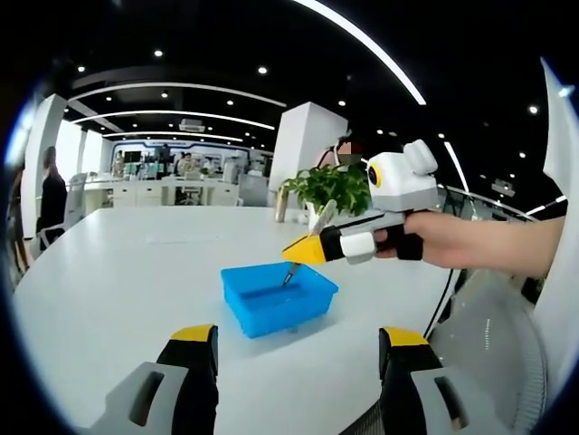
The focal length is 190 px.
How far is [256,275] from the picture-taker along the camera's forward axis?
1.106 feet

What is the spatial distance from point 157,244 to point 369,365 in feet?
1.895

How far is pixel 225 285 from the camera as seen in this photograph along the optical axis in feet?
0.907

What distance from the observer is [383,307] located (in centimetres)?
35.7

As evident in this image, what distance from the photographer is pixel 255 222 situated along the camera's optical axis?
846 millimetres

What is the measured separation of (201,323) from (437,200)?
1.143ft

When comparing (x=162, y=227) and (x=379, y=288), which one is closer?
(x=379, y=288)

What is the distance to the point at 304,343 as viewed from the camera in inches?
9.68

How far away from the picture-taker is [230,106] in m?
3.401

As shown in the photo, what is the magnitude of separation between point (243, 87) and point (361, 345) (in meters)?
3.849

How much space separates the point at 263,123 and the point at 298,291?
16.335 feet

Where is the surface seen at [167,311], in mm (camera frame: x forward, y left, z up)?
(234, 211, -122)

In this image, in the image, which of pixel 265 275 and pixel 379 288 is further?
pixel 379 288

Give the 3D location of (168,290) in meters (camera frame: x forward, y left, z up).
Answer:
(0.281, 0.242, -0.102)

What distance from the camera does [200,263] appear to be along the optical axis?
0.407 metres

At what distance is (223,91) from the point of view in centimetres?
265.1

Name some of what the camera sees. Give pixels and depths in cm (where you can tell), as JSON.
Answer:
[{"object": "potted plant", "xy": [334, 189], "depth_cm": 72.0}, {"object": "blue rectangular container", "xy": [276, 294], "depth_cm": 35.1}, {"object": "white table", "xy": [118, 273]}]

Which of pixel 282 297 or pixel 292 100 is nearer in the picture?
pixel 282 297
